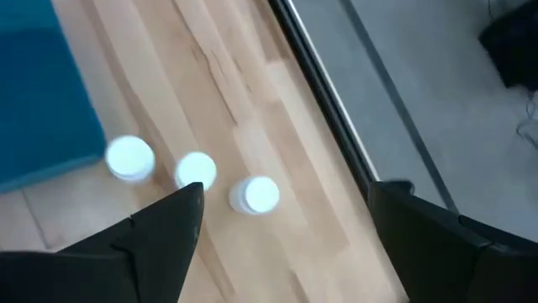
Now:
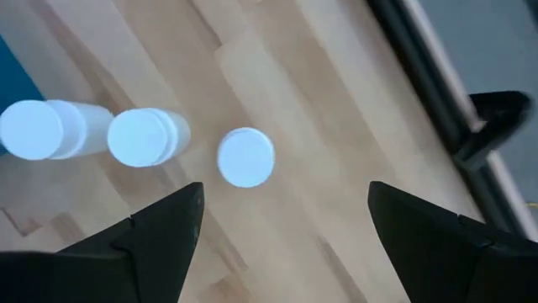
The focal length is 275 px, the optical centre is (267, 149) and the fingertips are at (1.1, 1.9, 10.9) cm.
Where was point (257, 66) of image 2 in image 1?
[258, 142]
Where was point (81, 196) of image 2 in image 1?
[111, 219]
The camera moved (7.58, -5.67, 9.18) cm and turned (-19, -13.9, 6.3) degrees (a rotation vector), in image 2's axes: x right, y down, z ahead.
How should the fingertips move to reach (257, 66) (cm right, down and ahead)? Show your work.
Same point in image 1: (258, 142)
Lens distortion: small
Corrected for the turn = (258, 142) rotated by (19, 13.9, -6.3) degrees = (322, 42)
Parallax in x = 322 - 257 = 65 px
Pixels from centre = 322 - 267 = 55 px
Depth = (focal length × move right - pixels from centre × move ahead) / parallax = (275 × 7.58 - 55 × 9.18) / 65 = (2084.5 - 504.9) / 65 = 1579.6 / 65 = 24.3 cm
Right of the camera = (x - centre x) × depth / focal length = (257 - 267) × 24.3 / 275 = -0.9 cm
Down from the camera = (y - centre y) × depth / focal length = (66 - 149) × 24.3 / 275 = -7.3 cm
From the fingertips = (right, down, depth) - fingertips = (-0.9, -7.3, 24.3) - (1.1, 1.9, 10.9) = (-2.0, -9.2, 13.4) cm
Between the fingers? no
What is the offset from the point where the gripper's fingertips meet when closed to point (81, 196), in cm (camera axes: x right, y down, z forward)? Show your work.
Same point in image 1: (111, 219)
Lens distortion: small
Corrected for the turn = (111, 219) rotated by (19, 13.9, -6.3) degrees = (196, 135)
Parallax in x = 196 - 81 = 115 px
Pixels from centre = 196 - 267 = -71 px
Depth = (focal length × move right - pixels from centre × move ahead) / parallax = (275 × 7.58 - (-71) × 9.18) / 115 = (2084.5 - (-651.78)) / 115 = 2736.28 / 115 = 23.8 cm
Right of the camera ≈ -16.3 cm
Down from the camera ≈ 4.1 cm
From the fingertips = (right, down, depth) - fingertips = (-16.3, 4.1, 23.8) - (1.1, 1.9, 10.9) = (-17.4, 2.2, 12.9) cm
Between the fingers? no
